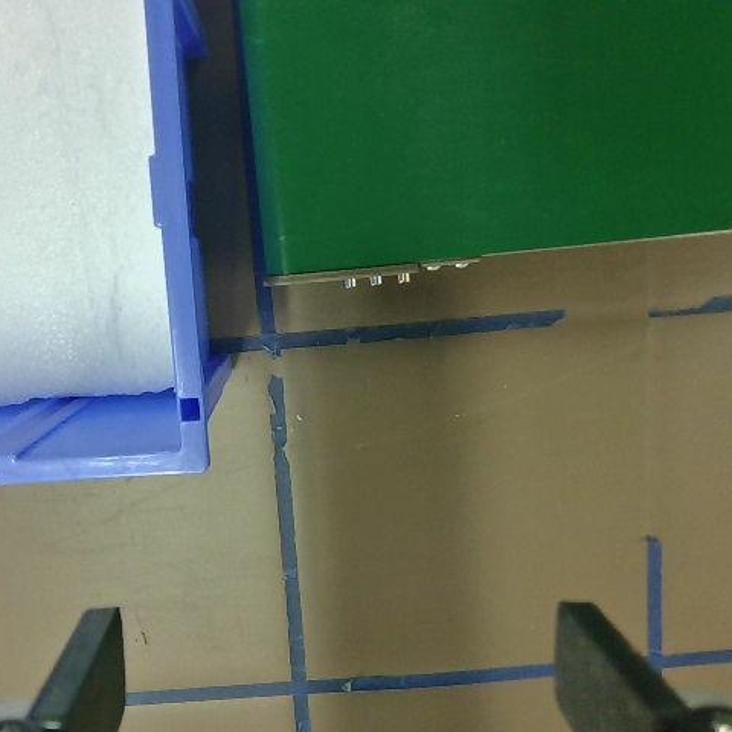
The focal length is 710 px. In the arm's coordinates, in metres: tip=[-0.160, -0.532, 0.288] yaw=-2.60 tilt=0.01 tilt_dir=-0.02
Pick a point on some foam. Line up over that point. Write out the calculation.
Foam: pixel (19, 107)
Going straight down, the gripper lands at: (305, 409)
Gap right in the picture ≈ -0.157 m
Gap up in the picture ≈ 0.181 m
Picture right, in the arm's axes = (cos(yaw), sin(yaw)) = (cos(-2.60), sin(-2.60)) = (-0.857, -0.516)
Picture up, in the arm's axes = (-sin(yaw), cos(yaw)) = (0.516, -0.857)
Move = gap right · picture right + gap up · picture up = -0.157 · (-0.857, -0.516) + 0.181 · (0.516, -0.857) = (0.228, -0.074) m
New position = tip + move = (-0.160, -0.532) + (0.228, -0.074) = (0.068, -0.606) m
Length of the move = √(0.228² + (-0.074)²) = 0.240 m
Already lined up (within 0.02 m)? 0.240 ≥ 0.02, so no
